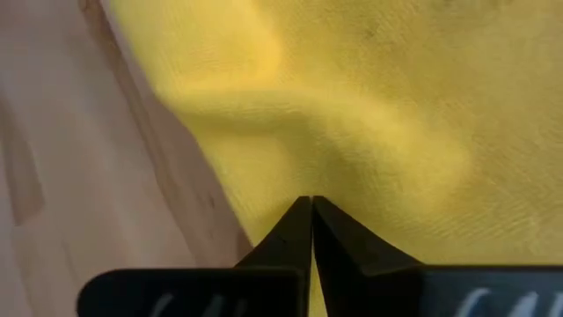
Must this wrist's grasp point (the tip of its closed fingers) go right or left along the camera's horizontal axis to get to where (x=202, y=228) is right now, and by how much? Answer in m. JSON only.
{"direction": "left", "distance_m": 0.053}

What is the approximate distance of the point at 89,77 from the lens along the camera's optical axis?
0.575 ft

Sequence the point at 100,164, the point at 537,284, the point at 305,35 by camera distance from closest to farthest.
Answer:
the point at 537,284
the point at 305,35
the point at 100,164

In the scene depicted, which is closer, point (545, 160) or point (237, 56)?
point (545, 160)

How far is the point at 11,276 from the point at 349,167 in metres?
0.226

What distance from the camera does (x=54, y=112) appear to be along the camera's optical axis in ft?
0.599

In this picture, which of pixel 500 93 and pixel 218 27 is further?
pixel 218 27

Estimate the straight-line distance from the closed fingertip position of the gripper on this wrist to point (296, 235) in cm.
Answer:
3.8

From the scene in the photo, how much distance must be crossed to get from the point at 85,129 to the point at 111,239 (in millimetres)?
70

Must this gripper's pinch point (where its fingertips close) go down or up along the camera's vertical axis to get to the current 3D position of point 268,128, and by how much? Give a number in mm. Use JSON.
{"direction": "up", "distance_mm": 33}

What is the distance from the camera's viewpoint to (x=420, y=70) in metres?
0.116

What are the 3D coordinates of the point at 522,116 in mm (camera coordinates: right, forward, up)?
(86, 103, 16)

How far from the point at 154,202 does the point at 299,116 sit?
3.65 inches

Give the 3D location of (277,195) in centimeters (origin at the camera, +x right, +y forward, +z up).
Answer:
(-0.4, 12.9, -1.7)

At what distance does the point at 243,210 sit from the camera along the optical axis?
0.131 metres

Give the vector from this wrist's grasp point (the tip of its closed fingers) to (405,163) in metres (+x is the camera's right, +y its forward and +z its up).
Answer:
(0.035, 0.002, 0.017)

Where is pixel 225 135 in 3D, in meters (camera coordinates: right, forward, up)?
(-0.029, 0.136, 0.011)

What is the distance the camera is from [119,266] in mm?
157

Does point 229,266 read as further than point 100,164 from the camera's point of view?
No

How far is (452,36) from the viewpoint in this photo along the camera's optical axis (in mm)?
112

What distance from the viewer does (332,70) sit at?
0.419 feet

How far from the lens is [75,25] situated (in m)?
0.183

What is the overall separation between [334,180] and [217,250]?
0.222ft

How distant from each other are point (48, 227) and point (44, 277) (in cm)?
3.1

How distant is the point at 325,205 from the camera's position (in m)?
0.095

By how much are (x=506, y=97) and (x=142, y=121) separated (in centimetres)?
17.2

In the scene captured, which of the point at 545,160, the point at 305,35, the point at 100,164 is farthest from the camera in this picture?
the point at 100,164
